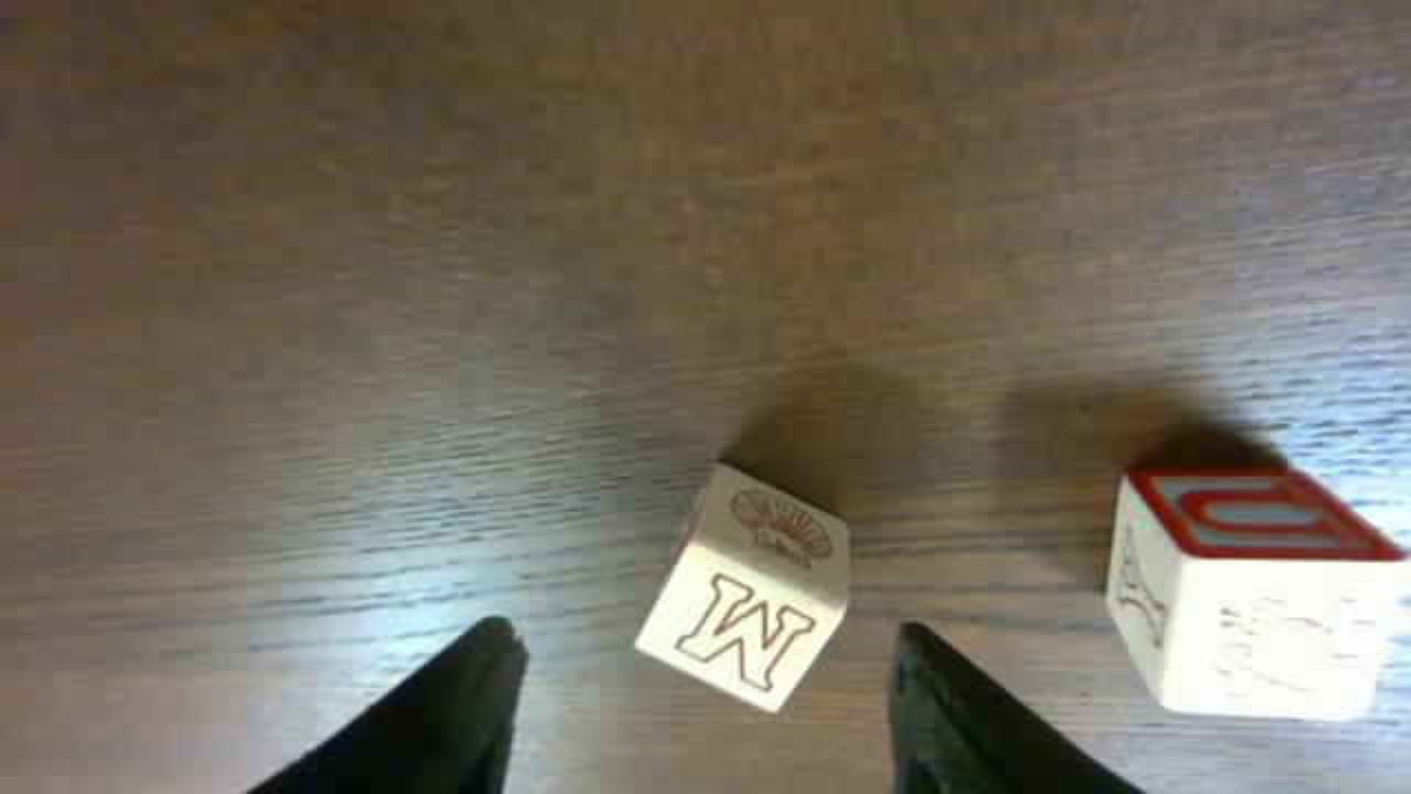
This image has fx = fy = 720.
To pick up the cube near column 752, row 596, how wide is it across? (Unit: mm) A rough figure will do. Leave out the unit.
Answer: 30
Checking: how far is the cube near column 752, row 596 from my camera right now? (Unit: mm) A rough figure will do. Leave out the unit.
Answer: 124
